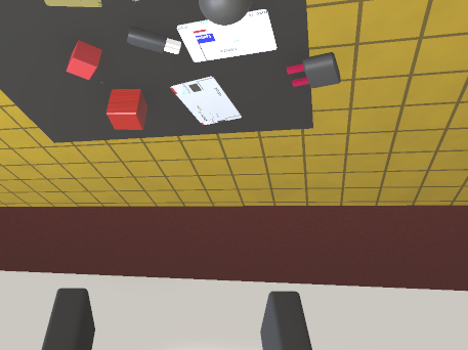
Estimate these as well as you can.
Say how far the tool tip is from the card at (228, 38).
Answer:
Approx. 13.0 in
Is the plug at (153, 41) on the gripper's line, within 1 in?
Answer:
No
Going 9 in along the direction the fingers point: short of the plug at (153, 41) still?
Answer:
Yes
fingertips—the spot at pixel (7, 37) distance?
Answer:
Approx. 15.8 in
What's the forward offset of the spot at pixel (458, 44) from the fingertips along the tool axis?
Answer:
Approx. 11.7 in
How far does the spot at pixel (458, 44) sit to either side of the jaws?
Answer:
Right 9.9 in
